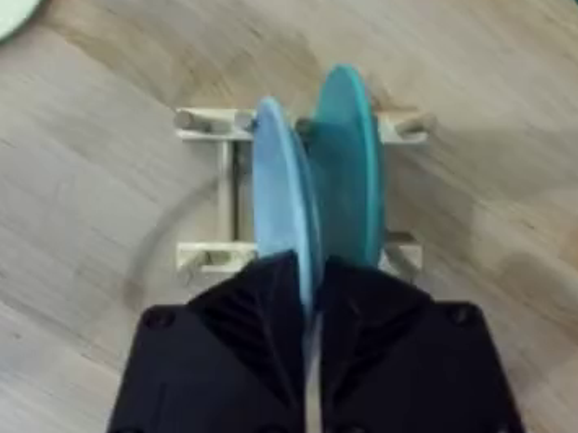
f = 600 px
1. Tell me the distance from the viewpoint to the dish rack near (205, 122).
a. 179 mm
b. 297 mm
b
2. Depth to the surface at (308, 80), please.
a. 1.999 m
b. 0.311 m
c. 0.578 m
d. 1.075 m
b
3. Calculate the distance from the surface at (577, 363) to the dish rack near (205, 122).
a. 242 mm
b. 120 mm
a
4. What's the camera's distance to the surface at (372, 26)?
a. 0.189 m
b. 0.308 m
b
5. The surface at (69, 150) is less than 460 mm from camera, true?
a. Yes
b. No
a
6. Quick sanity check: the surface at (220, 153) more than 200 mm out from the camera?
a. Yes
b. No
a
